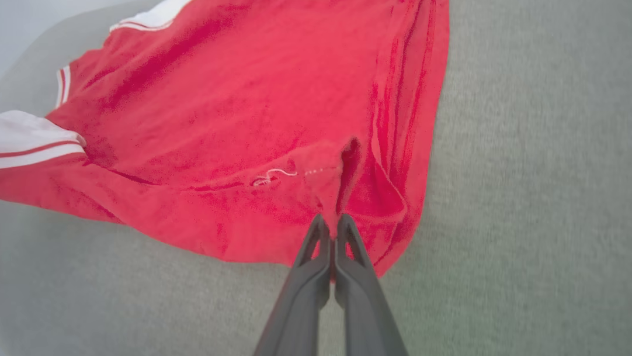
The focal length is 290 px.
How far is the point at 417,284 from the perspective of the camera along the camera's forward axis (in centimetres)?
16.0

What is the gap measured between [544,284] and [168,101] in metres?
0.315

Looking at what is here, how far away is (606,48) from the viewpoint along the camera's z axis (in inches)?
7.14

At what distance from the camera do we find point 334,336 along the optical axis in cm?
16.2

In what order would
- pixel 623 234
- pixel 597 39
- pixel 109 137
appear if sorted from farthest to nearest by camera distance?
pixel 109 137 > pixel 597 39 > pixel 623 234

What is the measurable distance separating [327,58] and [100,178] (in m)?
0.203

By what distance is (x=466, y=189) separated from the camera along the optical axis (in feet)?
0.553

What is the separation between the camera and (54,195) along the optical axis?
226 mm

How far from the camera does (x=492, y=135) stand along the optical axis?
6.96 inches

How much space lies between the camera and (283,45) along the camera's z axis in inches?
10.41

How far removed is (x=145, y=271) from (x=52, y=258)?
0.389ft

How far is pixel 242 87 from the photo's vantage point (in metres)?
0.251

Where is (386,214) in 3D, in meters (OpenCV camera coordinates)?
(0.040, 0.021, 0.165)

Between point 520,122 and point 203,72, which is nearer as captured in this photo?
point 520,122

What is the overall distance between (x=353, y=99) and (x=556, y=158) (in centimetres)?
13.3

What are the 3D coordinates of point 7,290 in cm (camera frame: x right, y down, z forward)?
(-30.2, 11.1, 27.9)

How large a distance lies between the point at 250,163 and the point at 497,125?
0.554 feet

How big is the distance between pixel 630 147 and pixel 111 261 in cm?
36.6

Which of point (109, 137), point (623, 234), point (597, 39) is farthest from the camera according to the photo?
point (109, 137)

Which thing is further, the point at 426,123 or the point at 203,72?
the point at 203,72

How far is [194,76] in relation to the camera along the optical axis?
0.916 ft

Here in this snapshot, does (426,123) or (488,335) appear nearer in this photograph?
(488,335)

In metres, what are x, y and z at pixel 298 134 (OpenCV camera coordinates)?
(-0.013, -0.032, 0.213)
